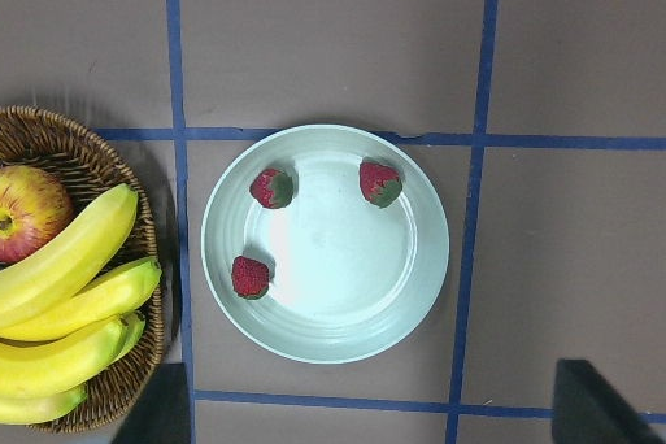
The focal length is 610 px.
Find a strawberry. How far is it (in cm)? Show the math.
Pixel: (381, 183)
Edges: (381, 165), (381, 207)
Span in the image = 207 - 165 = 42 px
Actual span ≈ 3.1 cm
Depth = focal length * actual span / span in the image = 610 * 3.1 / 42 = 45.0 cm
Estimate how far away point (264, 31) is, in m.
0.463
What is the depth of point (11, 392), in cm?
45.8
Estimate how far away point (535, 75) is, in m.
0.458
